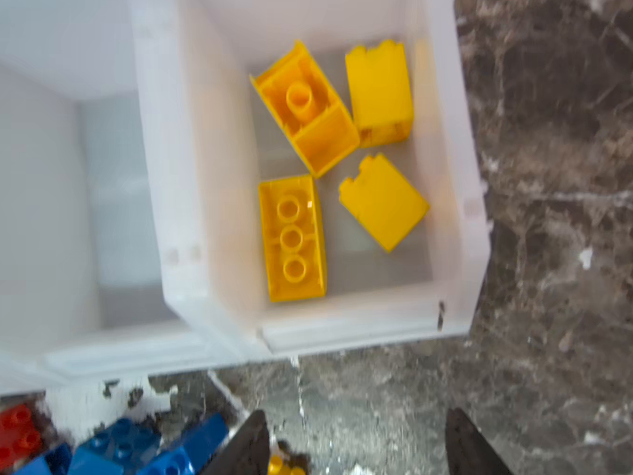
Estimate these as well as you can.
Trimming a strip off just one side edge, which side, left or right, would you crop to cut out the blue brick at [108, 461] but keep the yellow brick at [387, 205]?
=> left
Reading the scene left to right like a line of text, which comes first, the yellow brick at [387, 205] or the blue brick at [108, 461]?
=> the blue brick
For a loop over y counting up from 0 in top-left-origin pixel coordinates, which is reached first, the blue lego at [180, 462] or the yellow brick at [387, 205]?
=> the yellow brick
